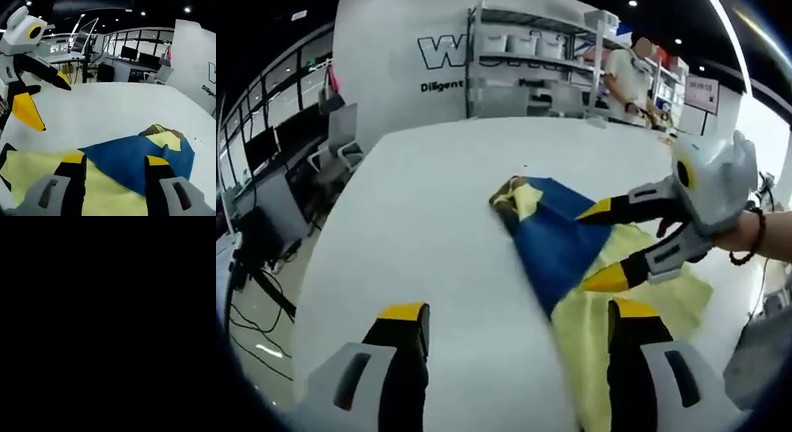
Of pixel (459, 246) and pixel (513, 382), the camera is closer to pixel (513, 382).
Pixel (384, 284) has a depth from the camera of 212 mm.
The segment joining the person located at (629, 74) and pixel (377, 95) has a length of 2555 mm.
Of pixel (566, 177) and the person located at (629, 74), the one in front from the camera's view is pixel (566, 177).
